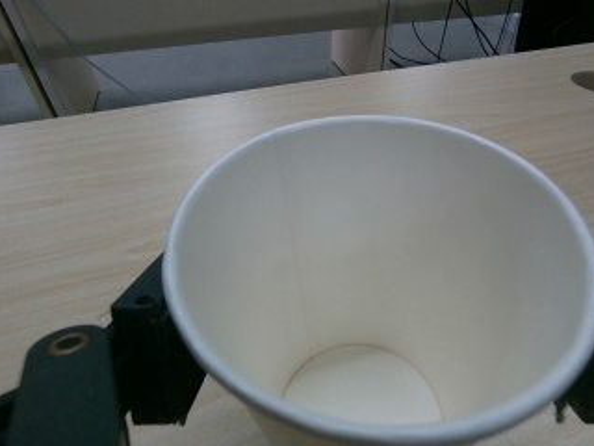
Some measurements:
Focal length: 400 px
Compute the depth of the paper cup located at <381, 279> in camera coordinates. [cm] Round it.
13 centimetres
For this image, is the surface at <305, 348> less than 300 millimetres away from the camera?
yes
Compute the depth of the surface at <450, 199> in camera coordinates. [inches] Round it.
4 inches
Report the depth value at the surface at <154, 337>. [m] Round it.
0.07 metres
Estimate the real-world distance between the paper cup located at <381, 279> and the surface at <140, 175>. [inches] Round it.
7 inches
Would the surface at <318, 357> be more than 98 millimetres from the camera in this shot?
yes
